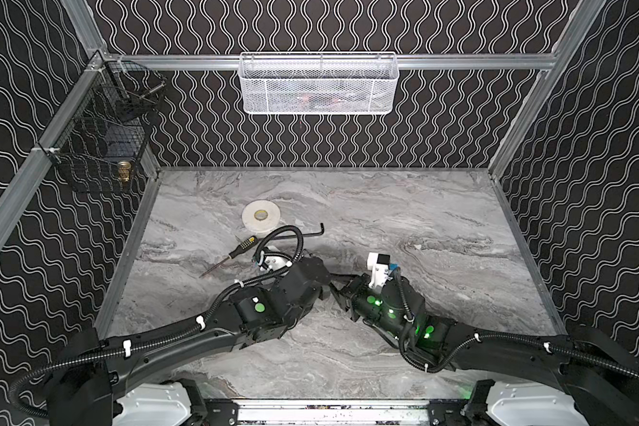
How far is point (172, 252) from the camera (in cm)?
102.1
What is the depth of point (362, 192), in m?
1.17
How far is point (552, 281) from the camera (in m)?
0.98
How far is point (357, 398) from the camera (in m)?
0.79
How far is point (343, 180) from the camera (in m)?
1.20
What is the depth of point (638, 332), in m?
0.70
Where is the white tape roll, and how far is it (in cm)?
(258, 216), 109.2 cm
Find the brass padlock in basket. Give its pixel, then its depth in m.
(123, 165), 0.826 m
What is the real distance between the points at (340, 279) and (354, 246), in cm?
29.4
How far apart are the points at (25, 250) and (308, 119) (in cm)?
78.4
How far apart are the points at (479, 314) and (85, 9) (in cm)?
121.5
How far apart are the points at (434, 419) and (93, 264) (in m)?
0.89
